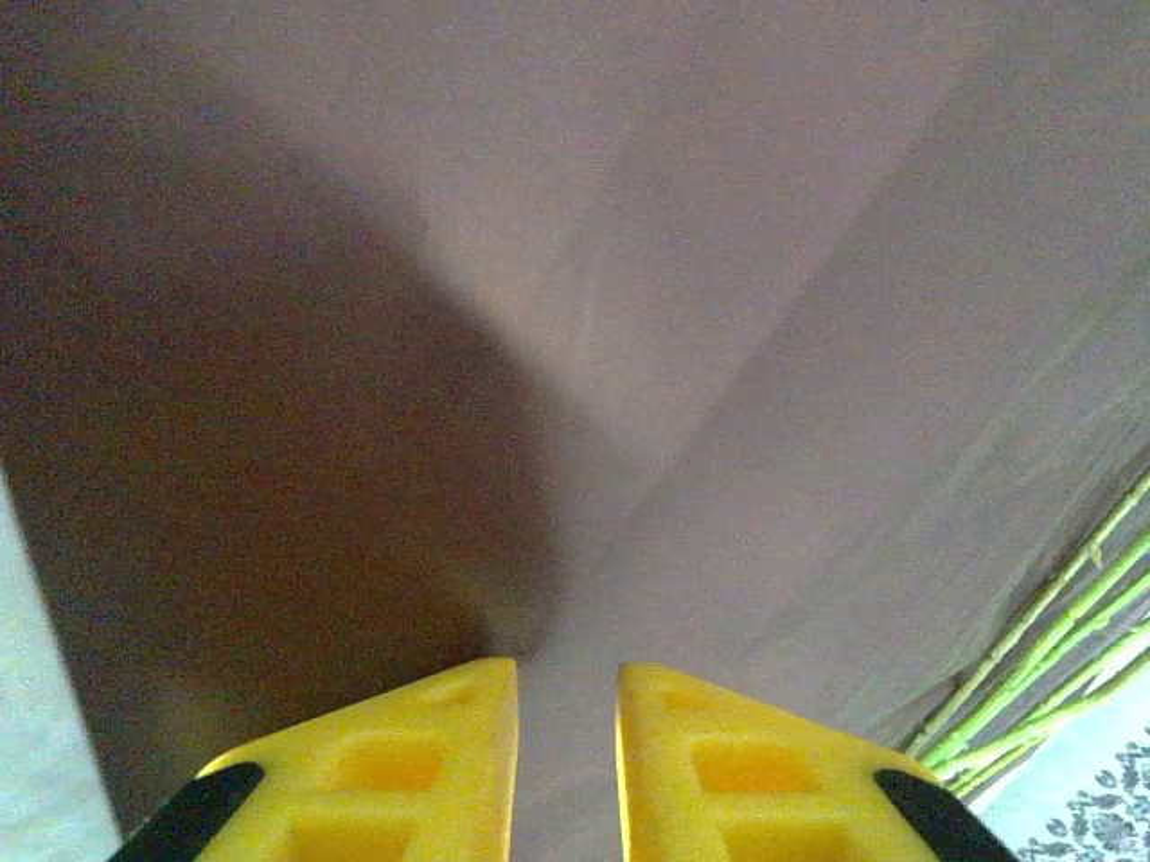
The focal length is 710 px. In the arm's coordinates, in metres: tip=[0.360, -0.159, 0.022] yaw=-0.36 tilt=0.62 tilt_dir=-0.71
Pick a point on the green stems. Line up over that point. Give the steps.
Green stems: at (1061, 638)
Spot straight below the gripper: (532, 646)
Gap right in the picture: about 0.225 m
Gap up in the picture: about -0.145 m
Picture right, in the arm's axes = (cos(yaw), sin(yaw)) = (cos(-0.36), sin(-0.36)) = (0.936, -0.352)
Picture up, in the arm's axes = (-sin(yaw), cos(yaw)) = (0.352, 0.936)
Move = gap right * picture right + gap up * picture up = 0.225 * (0.936, -0.352) + (-0.145) * (0.352, 0.936) = (0.160, -0.215) m
Target = tip + move = (0.360, -0.159) + (0.160, -0.215) = (0.520, -0.374) m
Distance to move = sqrt(0.160^2 + (-0.215)^2) = 0.268 m
Lined up before the move (within 0.02 m)? 0.268 >= 0.02, so no
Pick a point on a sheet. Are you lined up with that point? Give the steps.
Sheet: at (683, 324)
Spot straight below the gripper: (532, 646)
Gap right in the picture: about 0.020 m
Gap up in the picture: about 0.045 m
Picture right, in the arm's axes = (cos(yaw), sin(yaw)) = (cos(-0.36), sin(-0.36)) = (0.936, -0.352)
Picture up, in the arm's axes = (-sin(yaw), cos(yaw)) = (0.352, 0.936)
Move = gap right * picture right + gap up * picture up = 0.020 * (0.936, -0.352) + 0.045 * (0.352, 0.936) = (0.035, 0.035) m
Target = tip + move = (0.360, -0.159) + (0.035, 0.035) = (0.395, -0.124) m
Distance to move = sqrt(0.035^2 + 0.035^2) = 0.049 m
Lined up (within 0.02 m)? 0.049 >= 0.02, so no
